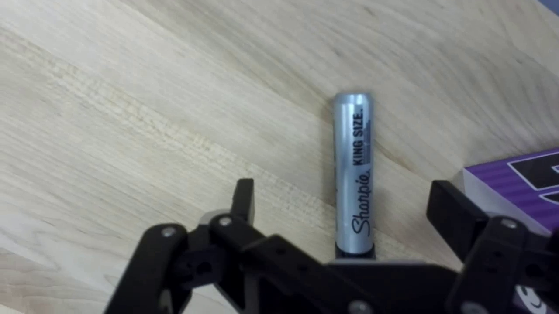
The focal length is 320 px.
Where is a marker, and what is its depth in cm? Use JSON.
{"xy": [352, 104], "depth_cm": 16.1}
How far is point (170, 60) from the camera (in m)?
0.169
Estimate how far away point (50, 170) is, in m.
0.184
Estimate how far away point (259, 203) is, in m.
0.194
